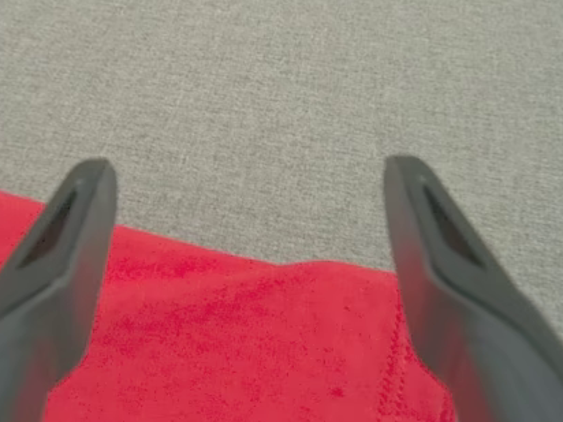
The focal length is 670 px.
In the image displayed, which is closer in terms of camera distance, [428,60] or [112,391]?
[112,391]

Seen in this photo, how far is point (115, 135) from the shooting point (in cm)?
27.9

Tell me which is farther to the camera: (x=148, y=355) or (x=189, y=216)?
(x=189, y=216)

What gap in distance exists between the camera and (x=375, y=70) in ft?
1.027

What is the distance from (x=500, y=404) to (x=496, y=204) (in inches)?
8.10

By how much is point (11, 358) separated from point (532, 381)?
0.055m

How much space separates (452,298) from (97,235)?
4.8cm

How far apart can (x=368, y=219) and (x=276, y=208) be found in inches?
1.36

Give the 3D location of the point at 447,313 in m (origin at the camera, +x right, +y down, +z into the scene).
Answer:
(0.020, 0.012, 0.085)

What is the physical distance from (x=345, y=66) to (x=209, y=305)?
14.5 cm

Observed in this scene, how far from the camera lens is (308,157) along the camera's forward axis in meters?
0.277

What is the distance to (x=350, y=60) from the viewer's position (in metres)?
0.316

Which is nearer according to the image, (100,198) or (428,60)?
(100,198)

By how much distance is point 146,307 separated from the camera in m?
0.217

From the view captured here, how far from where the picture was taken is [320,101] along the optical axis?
0.977ft

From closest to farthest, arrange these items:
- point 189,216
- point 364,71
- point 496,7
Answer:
point 189,216 < point 364,71 < point 496,7

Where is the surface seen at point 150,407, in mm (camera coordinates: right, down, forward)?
(-40, 59, 209)

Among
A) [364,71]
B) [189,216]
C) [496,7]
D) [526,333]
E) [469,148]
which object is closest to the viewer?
[526,333]

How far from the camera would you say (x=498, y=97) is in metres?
0.306

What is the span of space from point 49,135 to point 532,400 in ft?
0.799

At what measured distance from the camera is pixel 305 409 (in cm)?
20.7

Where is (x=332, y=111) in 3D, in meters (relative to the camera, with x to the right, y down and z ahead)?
(0.022, -0.043, 0.294)

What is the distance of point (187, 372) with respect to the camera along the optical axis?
0.215 meters
